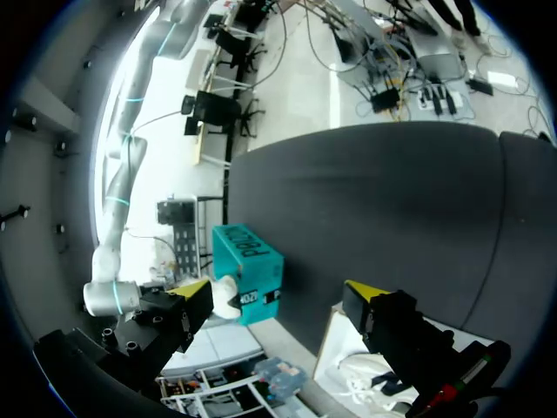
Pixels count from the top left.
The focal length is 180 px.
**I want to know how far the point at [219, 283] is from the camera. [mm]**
387 mm.

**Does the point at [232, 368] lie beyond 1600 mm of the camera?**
Yes.

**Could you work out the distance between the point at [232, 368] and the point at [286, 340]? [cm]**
130.3 cm.

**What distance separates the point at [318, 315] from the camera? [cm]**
48.4 cm.

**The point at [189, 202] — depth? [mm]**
2614 mm.

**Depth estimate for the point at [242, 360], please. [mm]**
2294 mm.

